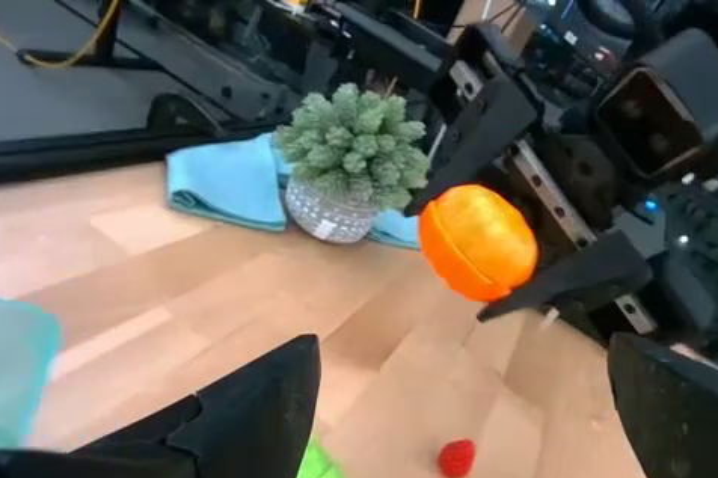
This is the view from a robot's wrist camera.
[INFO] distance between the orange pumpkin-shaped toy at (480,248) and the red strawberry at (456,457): 0.174 metres
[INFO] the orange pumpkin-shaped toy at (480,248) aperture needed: 0.044 metres
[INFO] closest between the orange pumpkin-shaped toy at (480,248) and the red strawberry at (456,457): The orange pumpkin-shaped toy
